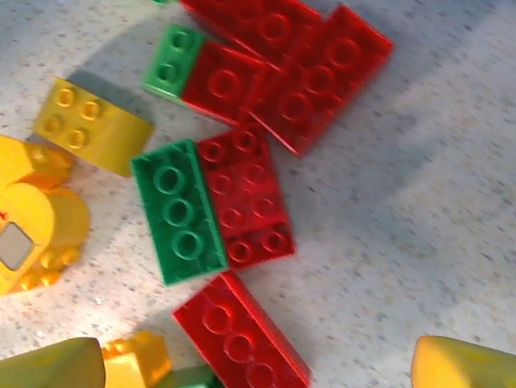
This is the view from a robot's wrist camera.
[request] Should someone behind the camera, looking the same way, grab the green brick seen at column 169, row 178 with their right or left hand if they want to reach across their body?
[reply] right
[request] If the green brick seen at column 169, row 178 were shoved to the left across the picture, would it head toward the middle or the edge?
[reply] the edge
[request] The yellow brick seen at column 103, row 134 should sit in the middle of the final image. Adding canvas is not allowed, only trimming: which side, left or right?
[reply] right
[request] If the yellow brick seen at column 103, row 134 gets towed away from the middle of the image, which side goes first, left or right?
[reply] left
